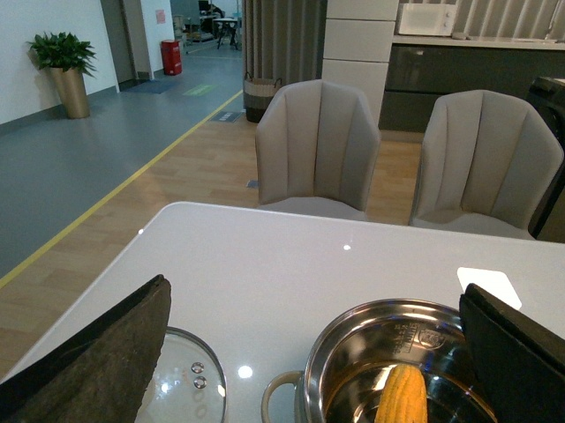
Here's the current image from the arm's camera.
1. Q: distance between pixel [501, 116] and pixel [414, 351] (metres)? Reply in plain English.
Around 1.19 metres.
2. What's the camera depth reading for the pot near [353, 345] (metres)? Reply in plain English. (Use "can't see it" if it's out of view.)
Its depth is about 0.37 metres.
